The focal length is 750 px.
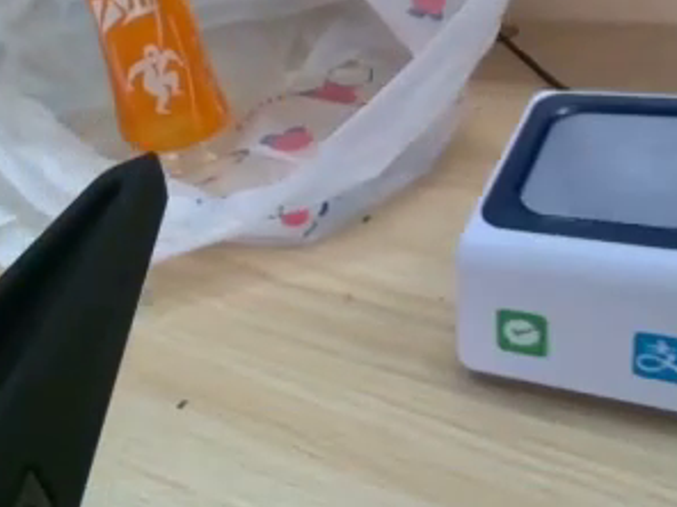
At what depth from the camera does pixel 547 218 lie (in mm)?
254

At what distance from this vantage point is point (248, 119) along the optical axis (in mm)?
506

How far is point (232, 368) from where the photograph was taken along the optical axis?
0.32 m

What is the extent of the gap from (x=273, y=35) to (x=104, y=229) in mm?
515

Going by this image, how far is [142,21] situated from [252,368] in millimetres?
219

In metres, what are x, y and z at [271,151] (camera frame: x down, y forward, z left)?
(-0.063, 0.464, 0.041)

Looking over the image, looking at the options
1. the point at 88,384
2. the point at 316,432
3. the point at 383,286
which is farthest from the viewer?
the point at 383,286

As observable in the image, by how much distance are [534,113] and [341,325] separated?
123 mm

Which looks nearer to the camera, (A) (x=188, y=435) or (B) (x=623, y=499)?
(B) (x=623, y=499)

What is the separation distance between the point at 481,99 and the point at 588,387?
28.0 centimetres

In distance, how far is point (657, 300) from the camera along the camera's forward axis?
22.2 centimetres

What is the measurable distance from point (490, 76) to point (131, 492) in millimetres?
357

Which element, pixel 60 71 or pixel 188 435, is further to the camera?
pixel 60 71

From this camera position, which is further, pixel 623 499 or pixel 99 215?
pixel 623 499

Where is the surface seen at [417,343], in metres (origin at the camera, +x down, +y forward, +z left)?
(0.038, 0.312, -0.033)

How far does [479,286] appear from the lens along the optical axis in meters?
0.26

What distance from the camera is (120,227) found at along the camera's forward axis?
0.353 feet

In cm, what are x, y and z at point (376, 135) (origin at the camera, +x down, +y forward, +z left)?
(-5.8, 36.7, -1.9)

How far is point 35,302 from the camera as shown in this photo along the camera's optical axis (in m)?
0.10

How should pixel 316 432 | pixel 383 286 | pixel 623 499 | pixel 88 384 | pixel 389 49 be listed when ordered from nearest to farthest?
pixel 88 384 < pixel 623 499 < pixel 316 432 < pixel 383 286 < pixel 389 49

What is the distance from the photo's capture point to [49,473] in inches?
3.44

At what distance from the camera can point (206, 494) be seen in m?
0.28
